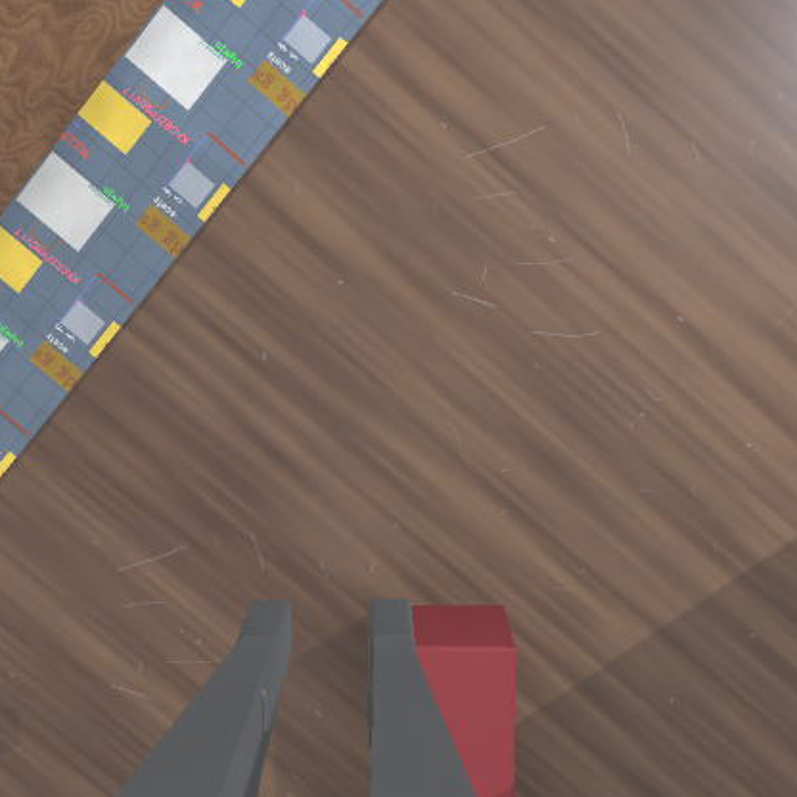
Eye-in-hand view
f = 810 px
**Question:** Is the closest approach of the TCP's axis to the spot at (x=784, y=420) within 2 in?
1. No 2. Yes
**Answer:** 1.

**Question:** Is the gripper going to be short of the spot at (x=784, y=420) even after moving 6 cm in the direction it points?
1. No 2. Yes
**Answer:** 2.

